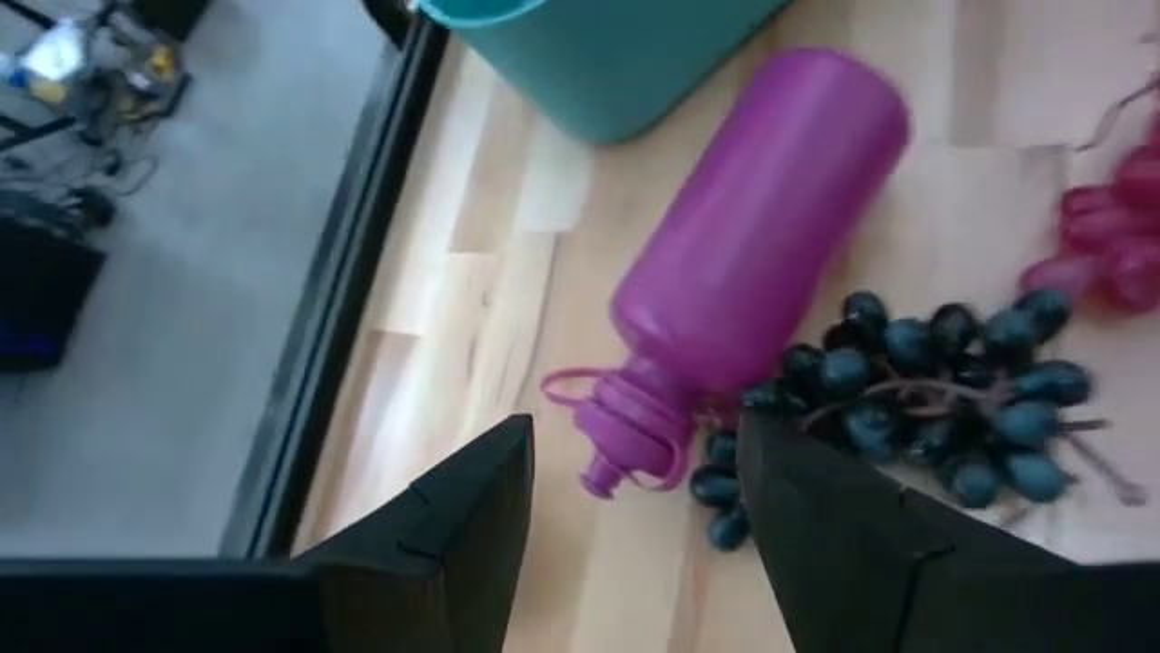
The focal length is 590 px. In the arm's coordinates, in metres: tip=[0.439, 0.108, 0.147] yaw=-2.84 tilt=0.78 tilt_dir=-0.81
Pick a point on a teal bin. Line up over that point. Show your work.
Teal bin: pixel (606, 60)
Going straight down, the gripper lands at: (766, 491)
Offset right in the picture ~ -0.044 m
Offset up in the picture ~ 0.192 m
Picture right, in the arm's axes = (cos(yaw), sin(yaw)) = (cos(-2.84), sin(-2.84)) = (-0.955, -0.297)
Picture up, in the arm's axes = (-sin(yaw), cos(yaw)) = (0.297, -0.955)
Move = offset right * picture right + offset up * picture up = -0.044 * (-0.955, -0.297) + 0.192 * (0.297, -0.955) = (0.099, -0.170) m
Goal = tip + move = (0.439, 0.108) + (0.099, -0.170) = (0.538, -0.062) m
Distance to move = sqrt(0.099**2 + (-0.170)**2) = 0.197 m
Already lined up (within 0.02 m)? 0.197 >= 0.02, so no
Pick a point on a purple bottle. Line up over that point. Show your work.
Purple bottle: pixel (711, 302)
Going straight down, the gripper lands at: (766, 491)
Offset right in the picture ~ -0.004 m
Offset up in the picture ~ 0.063 m
Picture right, in the arm's axes = (cos(yaw), sin(yaw)) = (cos(-2.84), sin(-2.84)) = (-0.955, -0.297)
Picture up, in the arm's axes = (-sin(yaw), cos(yaw)) = (0.297, -0.955)
Move = offset right * picture right + offset up * picture up = -0.004 * (-0.955, -0.297) + 0.063 * (0.297, -0.955) = (0.023, -0.059) m
Goal = tip + move = (0.439, 0.108) + (0.023, -0.059) = (0.462, 0.049) m
Distance to move = sqrt(0.023**2 + (-0.059)**2) = 0.063 m
Already lined up (within 0.02 m)? 0.063 >= 0.02, so no
